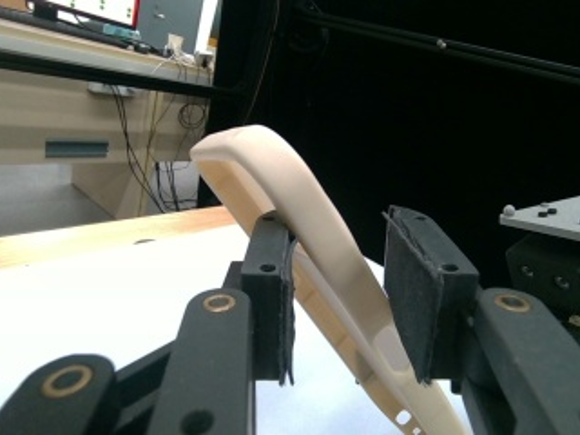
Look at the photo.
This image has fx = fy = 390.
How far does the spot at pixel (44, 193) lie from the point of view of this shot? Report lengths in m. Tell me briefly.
The depth is 1.86 m.
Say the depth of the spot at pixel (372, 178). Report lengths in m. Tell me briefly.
I'd estimate 1.42 m.
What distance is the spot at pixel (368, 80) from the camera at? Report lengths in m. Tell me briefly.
Roughly 1.36 m from the viewpoint.
